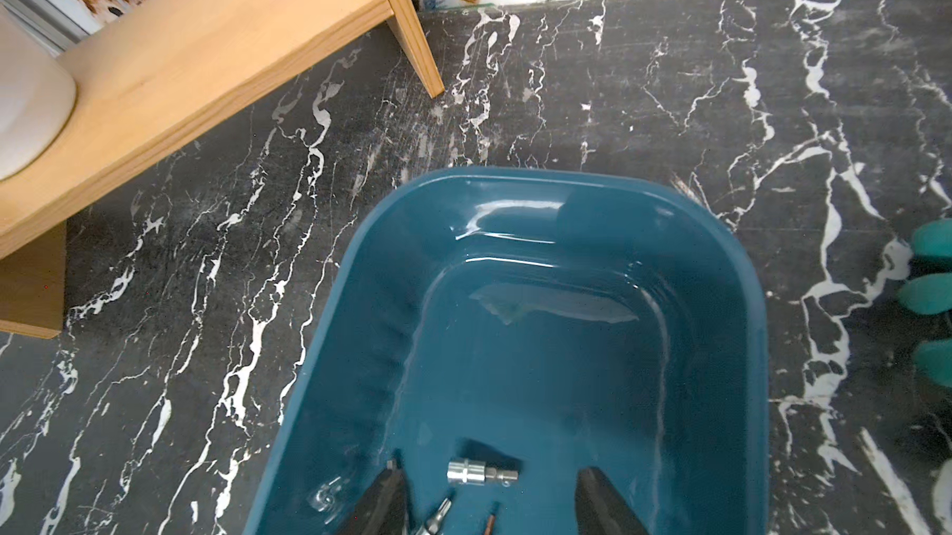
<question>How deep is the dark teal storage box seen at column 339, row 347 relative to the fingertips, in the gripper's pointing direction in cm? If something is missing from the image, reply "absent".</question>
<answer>It's 7.0 cm.</answer>
